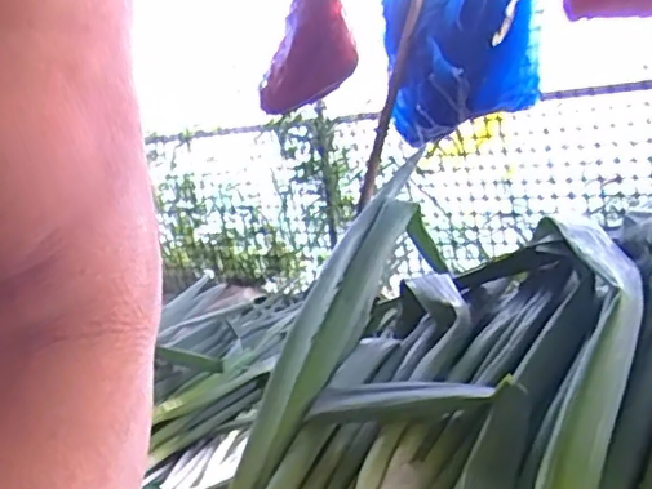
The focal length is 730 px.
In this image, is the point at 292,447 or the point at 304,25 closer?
the point at 292,447

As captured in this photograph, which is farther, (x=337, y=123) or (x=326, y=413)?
(x=337, y=123)

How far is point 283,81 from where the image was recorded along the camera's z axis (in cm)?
184.1

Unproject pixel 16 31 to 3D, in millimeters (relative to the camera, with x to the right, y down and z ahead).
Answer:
(-77, -53, 177)

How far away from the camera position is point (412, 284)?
0.652m

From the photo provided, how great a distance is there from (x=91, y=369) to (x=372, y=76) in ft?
5.439

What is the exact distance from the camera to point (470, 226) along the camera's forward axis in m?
1.839

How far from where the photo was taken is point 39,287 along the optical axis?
0.203 m

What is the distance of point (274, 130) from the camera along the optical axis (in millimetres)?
1985

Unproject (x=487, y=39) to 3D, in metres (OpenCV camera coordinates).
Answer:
(0.326, -0.416, 1.489)

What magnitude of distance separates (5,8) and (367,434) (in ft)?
1.244

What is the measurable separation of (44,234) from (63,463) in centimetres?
6.3

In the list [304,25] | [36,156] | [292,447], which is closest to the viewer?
[36,156]

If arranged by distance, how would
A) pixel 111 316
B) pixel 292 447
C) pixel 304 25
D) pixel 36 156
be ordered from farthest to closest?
pixel 304 25, pixel 292 447, pixel 111 316, pixel 36 156

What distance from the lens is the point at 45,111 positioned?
0.628ft

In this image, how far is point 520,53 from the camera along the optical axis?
4.884 ft

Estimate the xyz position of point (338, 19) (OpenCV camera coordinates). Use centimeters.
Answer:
(3.1, -54.5, 176.2)

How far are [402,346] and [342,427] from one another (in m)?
0.138

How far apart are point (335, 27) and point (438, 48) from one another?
0.280 meters

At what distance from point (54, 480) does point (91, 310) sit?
0.047 metres

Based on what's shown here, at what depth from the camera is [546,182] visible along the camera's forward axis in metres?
1.676

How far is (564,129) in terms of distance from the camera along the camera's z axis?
63.31 inches

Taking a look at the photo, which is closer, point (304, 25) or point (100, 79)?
point (100, 79)
